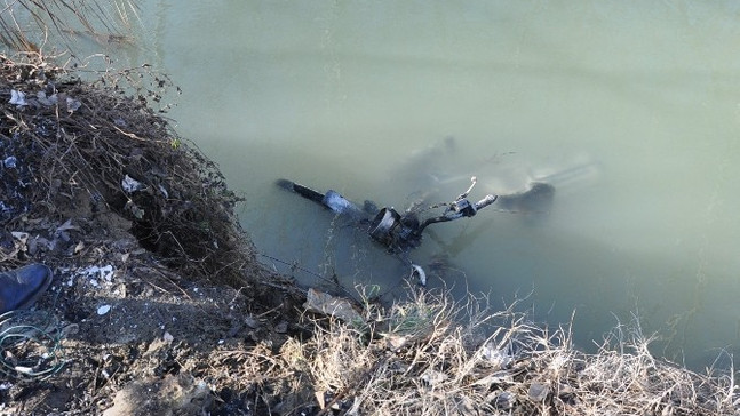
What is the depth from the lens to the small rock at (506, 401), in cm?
274.6
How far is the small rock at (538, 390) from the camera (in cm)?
276.8
